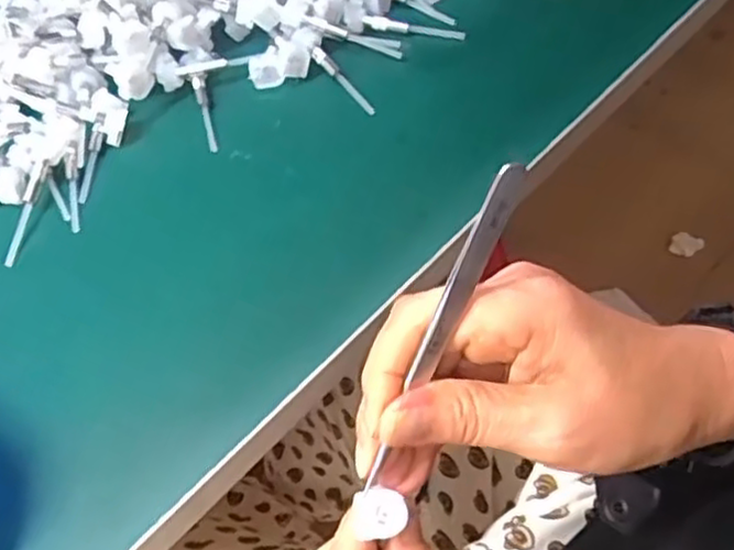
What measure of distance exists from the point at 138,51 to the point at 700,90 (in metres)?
1.028

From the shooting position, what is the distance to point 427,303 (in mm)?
245

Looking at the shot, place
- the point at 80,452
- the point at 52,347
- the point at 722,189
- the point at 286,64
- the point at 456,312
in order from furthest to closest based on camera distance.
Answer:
1. the point at 722,189
2. the point at 286,64
3. the point at 52,347
4. the point at 80,452
5. the point at 456,312

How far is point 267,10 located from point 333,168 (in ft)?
0.338

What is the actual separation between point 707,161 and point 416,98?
973 millimetres

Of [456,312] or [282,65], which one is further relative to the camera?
[282,65]

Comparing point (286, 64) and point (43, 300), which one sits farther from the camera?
point (286, 64)

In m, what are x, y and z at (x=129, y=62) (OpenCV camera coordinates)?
(-0.123, -0.110, 0.390)

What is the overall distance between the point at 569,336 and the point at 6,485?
22.8cm

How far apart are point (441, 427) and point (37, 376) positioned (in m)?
0.192

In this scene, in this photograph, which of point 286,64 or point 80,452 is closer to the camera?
point 80,452

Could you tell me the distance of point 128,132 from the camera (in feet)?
1.341

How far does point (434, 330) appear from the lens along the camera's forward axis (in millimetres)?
244

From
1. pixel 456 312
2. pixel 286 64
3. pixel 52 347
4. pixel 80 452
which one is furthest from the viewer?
pixel 286 64

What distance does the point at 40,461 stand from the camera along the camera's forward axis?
1.014ft

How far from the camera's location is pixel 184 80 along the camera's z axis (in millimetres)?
411

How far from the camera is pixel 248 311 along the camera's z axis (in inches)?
13.27

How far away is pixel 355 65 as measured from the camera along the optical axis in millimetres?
405

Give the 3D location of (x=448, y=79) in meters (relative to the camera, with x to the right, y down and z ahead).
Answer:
(0.042, -0.102, 0.395)

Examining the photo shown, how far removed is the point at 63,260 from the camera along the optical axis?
1.214 ft

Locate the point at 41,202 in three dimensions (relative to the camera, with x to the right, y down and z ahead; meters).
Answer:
(-0.166, -0.037, 0.385)

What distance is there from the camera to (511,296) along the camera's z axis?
24.5cm

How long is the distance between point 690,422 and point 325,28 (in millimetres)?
269
